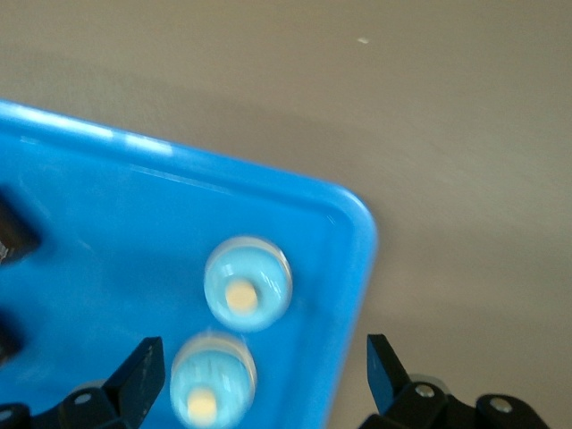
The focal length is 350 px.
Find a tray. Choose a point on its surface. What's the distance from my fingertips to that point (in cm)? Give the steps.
Where the fingertips would meet: at (265, 341), depth ≈ 16.4 cm
Tray: at (130, 210), depth ≈ 26.3 cm
Forward = object depth − fingertip depth = 26.3 − 16.4 = 9.9 cm
Right of the fingertips ≈ -11.0 cm
Down from the fingertips ≈ -6.4 cm
Distance = √(forward² + right² + down²) = √(9.9² + (-11.0)² + (-6.4)²) = 16.1 cm
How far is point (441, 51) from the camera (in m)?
0.244
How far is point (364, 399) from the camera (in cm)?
27.2
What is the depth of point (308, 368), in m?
0.253
